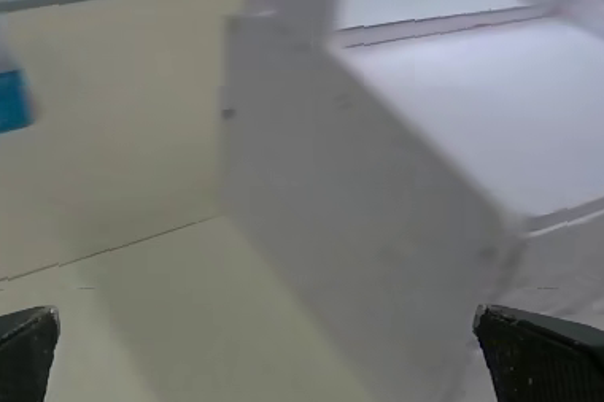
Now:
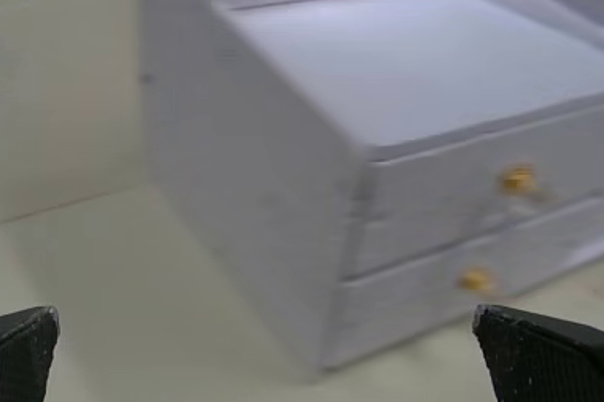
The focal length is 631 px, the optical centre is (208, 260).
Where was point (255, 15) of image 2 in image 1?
[364, 54]
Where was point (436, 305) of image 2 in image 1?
hidden
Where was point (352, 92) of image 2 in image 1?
[488, 149]
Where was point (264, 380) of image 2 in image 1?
out of view
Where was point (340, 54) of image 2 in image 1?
[464, 102]
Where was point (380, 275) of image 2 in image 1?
hidden
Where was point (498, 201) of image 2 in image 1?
out of view
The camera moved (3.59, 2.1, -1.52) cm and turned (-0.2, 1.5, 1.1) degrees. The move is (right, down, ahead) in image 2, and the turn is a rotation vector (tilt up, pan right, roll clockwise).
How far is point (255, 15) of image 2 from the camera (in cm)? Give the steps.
In image 1: (364, 54)
Lens distortion: small
Without the rotation = (364, 54) rotated by (0.2, -1.5, -1.1) degrees = (343, 50)
Shift in x = 343 - 255 = 88 px
Pixels from centre = 343 - 208 = 135 px
Depth = (focal length × move right - pixels from centre × move ahead) / shift = (631 × 3.59 - 135 × (-1.52)) / 88 = (2265.29 - (-205.2)) / 88 = 2470.49 / 88 = 28.1 cm
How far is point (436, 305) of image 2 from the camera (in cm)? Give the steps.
In image 1: hidden, so can't triangulate
Estimated depth ≈ 28.4 cm
